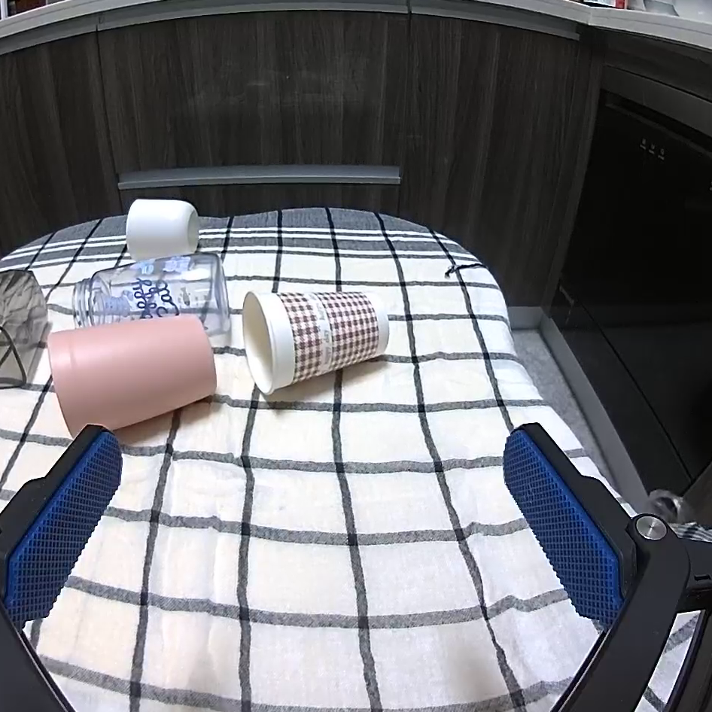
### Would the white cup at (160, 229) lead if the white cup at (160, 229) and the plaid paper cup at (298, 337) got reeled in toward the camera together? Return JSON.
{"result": "no"}

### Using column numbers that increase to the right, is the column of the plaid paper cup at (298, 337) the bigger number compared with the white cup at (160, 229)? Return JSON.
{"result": "yes"}

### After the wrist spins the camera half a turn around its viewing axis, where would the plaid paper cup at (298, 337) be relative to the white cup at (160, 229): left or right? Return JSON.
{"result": "left"}

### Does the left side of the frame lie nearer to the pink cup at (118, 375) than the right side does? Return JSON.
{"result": "yes"}

